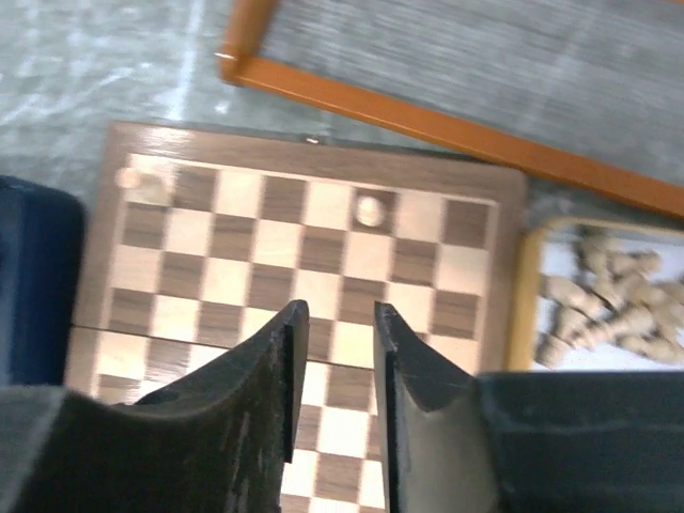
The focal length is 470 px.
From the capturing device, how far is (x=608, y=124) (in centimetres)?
32.5

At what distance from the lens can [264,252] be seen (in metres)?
0.31

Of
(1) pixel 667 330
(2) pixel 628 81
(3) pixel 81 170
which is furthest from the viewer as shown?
(3) pixel 81 170

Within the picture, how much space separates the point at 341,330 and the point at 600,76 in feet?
0.85

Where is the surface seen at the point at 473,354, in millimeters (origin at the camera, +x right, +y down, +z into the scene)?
(86, 64, 300)

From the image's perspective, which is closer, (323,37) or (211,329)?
(211,329)

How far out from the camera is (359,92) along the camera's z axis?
1.040 ft

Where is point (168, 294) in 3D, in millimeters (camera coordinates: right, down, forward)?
(-117, 26, 316)

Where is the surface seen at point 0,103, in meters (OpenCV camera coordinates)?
(-0.260, -0.117, 0.358)

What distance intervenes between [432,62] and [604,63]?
125 mm

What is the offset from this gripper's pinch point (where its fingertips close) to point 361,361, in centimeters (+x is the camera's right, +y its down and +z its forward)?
(1.4, 5.1, 15.6)

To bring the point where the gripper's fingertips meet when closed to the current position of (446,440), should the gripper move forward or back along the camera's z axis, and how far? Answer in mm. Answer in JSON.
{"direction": "back", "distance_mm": 103}

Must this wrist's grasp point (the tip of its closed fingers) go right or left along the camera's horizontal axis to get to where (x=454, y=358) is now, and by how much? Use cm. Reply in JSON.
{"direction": "right", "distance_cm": 7.4}

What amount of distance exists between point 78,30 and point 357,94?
22.4 cm

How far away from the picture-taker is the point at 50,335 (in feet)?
1.04

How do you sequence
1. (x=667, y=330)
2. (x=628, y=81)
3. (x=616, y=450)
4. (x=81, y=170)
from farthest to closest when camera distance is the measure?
(x=81, y=170), (x=628, y=81), (x=667, y=330), (x=616, y=450)

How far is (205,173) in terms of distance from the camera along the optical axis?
319 millimetres

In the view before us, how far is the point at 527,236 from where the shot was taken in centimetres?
29.4

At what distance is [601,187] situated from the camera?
0.30 metres

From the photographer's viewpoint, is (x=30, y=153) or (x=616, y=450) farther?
(x=30, y=153)

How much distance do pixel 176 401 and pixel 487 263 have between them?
0.26 m

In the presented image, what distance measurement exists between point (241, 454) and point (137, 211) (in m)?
0.29

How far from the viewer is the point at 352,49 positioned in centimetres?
33.7

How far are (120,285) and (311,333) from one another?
13.4 cm

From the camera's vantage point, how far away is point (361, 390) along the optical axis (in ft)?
1.00

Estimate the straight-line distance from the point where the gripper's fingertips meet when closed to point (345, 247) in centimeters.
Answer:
16.2
